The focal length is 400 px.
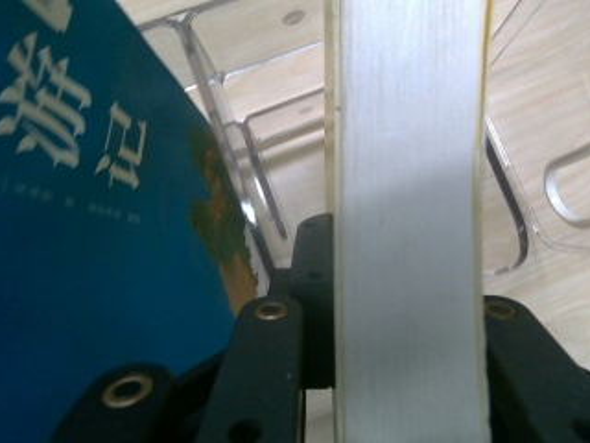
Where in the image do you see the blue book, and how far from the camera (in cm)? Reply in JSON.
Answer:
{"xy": [63, 229], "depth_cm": 9.9}

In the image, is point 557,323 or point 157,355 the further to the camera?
point 557,323

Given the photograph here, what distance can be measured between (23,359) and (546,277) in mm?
290

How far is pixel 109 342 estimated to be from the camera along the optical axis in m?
0.107

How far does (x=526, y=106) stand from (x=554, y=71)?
0.116 ft

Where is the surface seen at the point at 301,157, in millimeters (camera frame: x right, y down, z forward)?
(5, -43, 274)

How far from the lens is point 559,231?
0.265m

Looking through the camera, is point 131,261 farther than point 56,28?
Yes

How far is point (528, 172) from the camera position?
10.61 inches

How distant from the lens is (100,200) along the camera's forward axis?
115mm

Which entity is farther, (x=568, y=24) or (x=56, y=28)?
(x=568, y=24)

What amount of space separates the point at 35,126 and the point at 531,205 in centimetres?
28.4

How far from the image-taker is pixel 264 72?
27.9 cm

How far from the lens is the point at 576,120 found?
0.894 ft

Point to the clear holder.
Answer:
(579, 185)

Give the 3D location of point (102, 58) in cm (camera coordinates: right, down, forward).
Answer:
(-5.2, -4.4, 11.1)

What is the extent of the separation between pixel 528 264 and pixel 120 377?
27.3 centimetres

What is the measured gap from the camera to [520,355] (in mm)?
61

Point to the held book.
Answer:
[408, 213]

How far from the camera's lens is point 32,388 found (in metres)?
0.082
